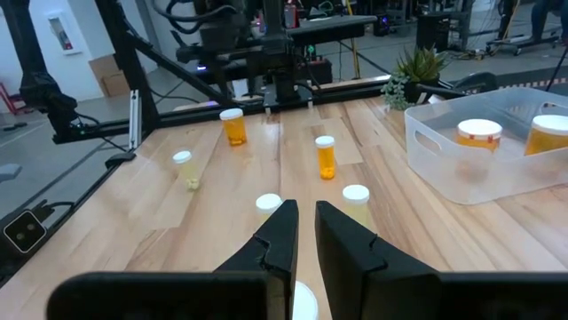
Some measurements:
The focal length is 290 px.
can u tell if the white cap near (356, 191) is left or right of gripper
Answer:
right
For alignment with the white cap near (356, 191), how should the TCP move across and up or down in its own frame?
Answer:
right: 6.2 cm / down: 7.5 cm
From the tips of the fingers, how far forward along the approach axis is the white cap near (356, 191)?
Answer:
16.7 cm
